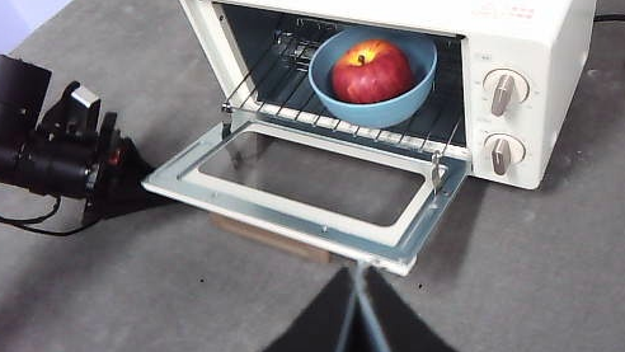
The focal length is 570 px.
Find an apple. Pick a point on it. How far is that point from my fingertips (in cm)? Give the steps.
Where the fingertips would meet: at (359, 280), depth ~ 13.4 cm
Apple: at (372, 71), depth ~ 53.0 cm
Forward = object depth - fingertip depth = 53.0 - 13.4 = 39.6 cm
Right of the fingertips ~ 1.2 cm
Down from the fingertips ~ -11.7 cm
Distance = sqrt(forward**2 + right**2 + down**2) = sqrt(39.6**2 + 1.2**2 + (-11.7)**2) = 41.3 cm
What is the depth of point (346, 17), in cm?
48.2
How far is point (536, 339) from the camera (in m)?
0.485
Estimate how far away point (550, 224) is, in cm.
55.6
